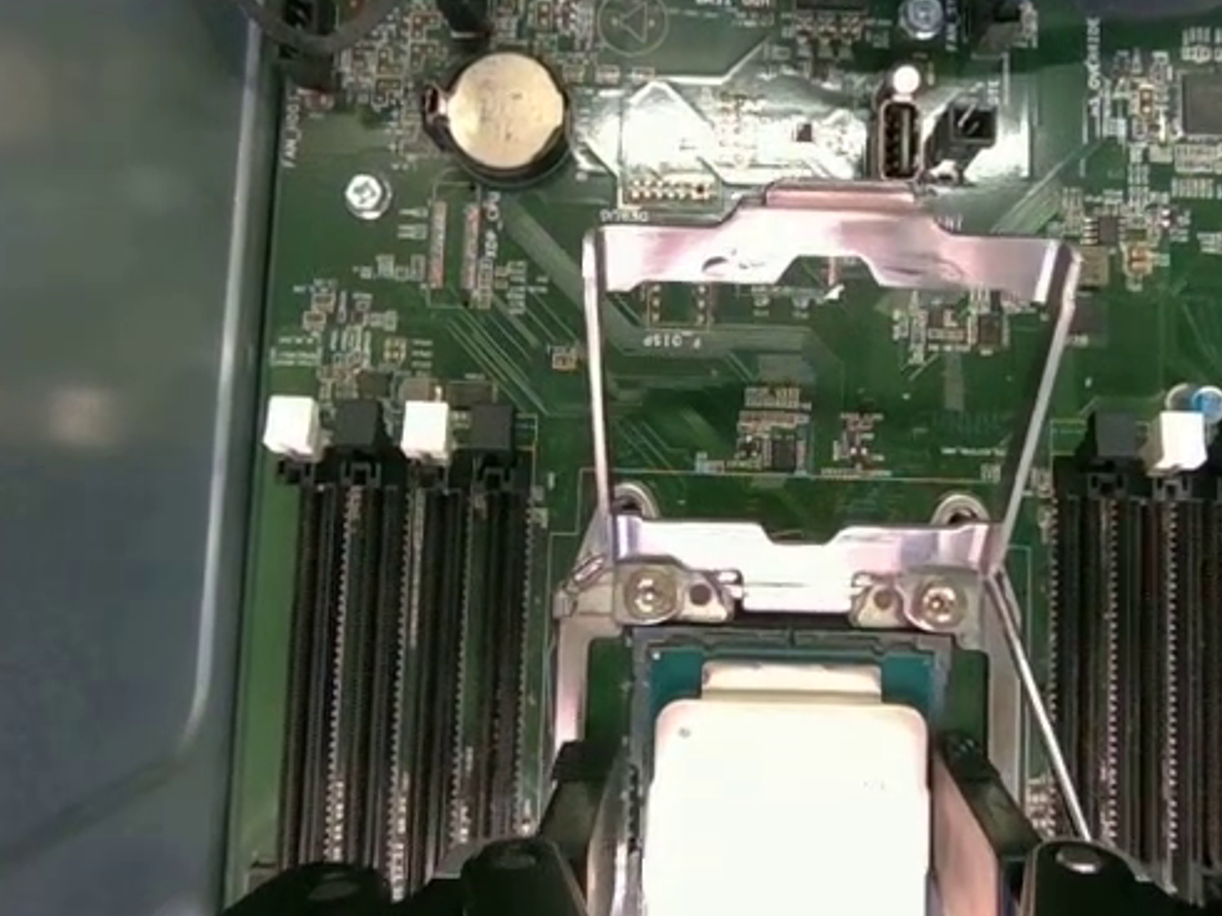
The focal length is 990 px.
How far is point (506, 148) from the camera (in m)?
0.163
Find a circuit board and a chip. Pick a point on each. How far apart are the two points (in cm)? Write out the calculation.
Circuit board: pixel (807, 404), depth ≈ 16.6 cm
Chip: pixel (1210, 93), depth ≈ 17.2 cm
Offset in the image plane ≈ 9.0 cm
Depth offset = 17.2 − 16.6 = 0.6 cm
Distance = √(offset in the image plane² + depth offset²) = √(9.0² + 0.6²) = 9.0 cm
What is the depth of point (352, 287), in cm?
16.7
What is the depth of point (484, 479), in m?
0.151
